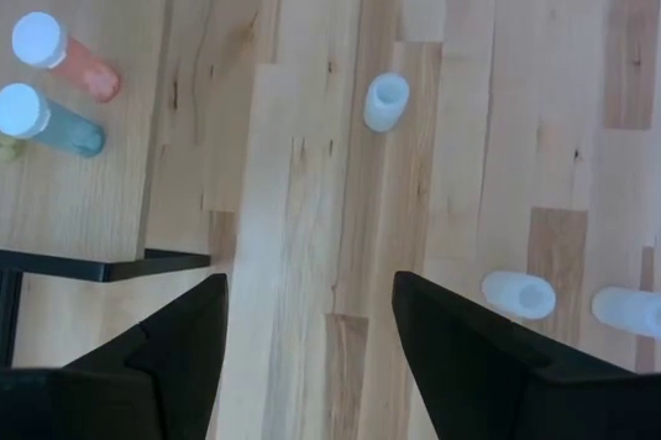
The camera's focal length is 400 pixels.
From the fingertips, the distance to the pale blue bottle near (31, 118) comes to 172 mm.
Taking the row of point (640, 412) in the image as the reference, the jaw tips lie above it.
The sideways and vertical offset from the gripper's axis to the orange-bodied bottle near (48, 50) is 122 mm left and 68 mm up.
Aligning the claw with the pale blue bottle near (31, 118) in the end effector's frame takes 131 mm left and 37 mm up.
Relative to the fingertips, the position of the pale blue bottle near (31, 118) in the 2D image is higher.
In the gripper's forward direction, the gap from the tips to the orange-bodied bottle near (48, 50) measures 118 mm.
